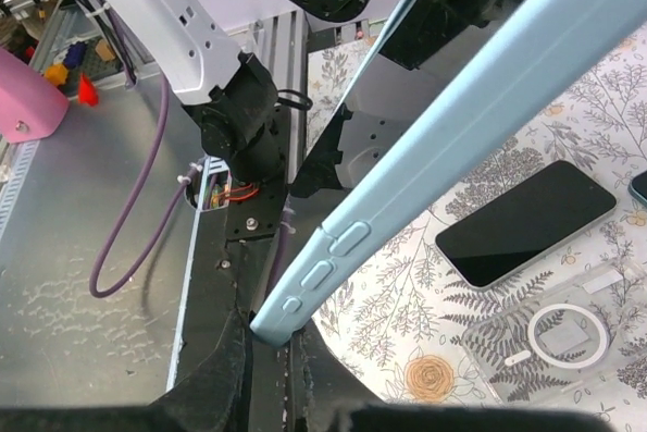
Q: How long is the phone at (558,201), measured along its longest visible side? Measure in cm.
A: 14.5
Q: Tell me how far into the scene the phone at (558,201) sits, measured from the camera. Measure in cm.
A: 42.1
